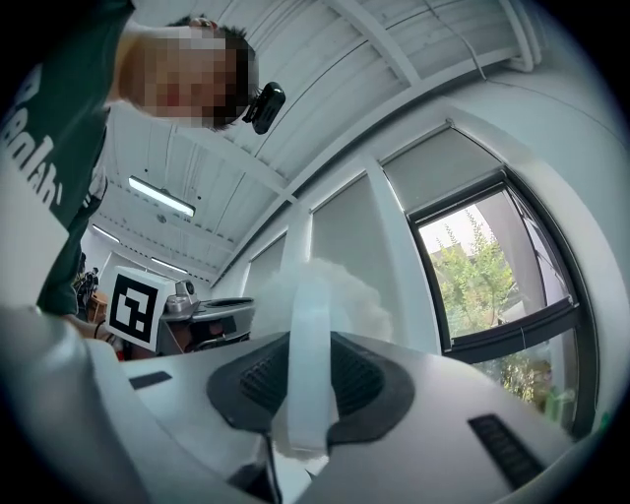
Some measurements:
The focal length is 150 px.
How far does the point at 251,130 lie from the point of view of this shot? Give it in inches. 44.2 inches
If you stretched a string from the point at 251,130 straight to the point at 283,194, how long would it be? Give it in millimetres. 749 millimetres
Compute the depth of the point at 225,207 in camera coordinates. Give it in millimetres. 1952 millimetres
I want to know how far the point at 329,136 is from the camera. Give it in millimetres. 1194 millimetres
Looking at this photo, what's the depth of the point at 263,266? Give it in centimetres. 213.8 centimetres
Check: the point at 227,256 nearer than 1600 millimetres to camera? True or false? false
